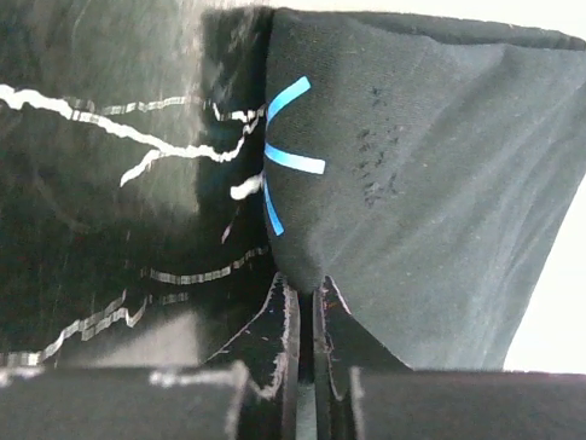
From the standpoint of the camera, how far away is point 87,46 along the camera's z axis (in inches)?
3.68

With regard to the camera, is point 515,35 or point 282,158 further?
point 515,35

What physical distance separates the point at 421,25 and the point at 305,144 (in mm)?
65

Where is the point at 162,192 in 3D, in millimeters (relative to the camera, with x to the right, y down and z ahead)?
(-32, -7, 117)

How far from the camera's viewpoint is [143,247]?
11.8 cm

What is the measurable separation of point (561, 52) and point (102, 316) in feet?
0.667

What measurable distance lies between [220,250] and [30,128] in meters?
0.059

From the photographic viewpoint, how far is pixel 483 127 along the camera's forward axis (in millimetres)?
180

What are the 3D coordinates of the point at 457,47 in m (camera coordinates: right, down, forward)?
(0.054, -0.057, 0.154)

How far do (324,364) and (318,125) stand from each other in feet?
0.220

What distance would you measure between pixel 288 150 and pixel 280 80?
1.8cm

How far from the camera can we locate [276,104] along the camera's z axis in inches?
4.88

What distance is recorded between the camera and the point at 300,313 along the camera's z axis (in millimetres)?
113

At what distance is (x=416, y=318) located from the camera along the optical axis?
203 mm

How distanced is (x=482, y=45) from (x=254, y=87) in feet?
0.304

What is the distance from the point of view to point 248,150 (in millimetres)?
131

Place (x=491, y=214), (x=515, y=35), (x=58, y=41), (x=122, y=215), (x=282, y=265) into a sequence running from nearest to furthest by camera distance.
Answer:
(x=58, y=41), (x=122, y=215), (x=282, y=265), (x=515, y=35), (x=491, y=214)

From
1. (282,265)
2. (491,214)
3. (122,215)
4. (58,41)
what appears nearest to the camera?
(58,41)

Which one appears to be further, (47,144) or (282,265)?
(282,265)

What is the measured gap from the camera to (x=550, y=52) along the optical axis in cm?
19.1

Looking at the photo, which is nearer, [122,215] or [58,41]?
[58,41]

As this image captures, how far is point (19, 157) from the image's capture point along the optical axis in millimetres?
92

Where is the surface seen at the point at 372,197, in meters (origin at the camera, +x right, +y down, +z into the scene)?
(0.026, -0.007, 0.153)
